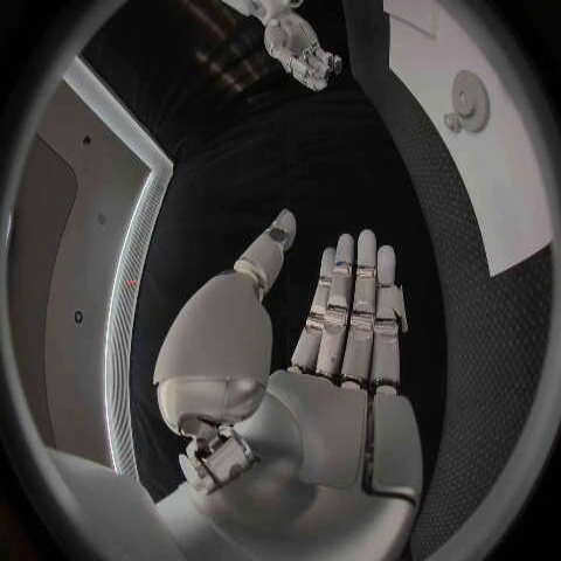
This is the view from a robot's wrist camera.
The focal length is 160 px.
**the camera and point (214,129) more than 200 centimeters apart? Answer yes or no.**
No

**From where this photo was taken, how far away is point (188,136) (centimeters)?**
133.1 centimeters

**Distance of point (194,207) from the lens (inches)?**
35.2 inches

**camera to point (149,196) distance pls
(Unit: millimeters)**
1175 millimeters

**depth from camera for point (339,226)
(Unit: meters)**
0.554 meters

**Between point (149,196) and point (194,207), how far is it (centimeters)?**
86.9 centimeters

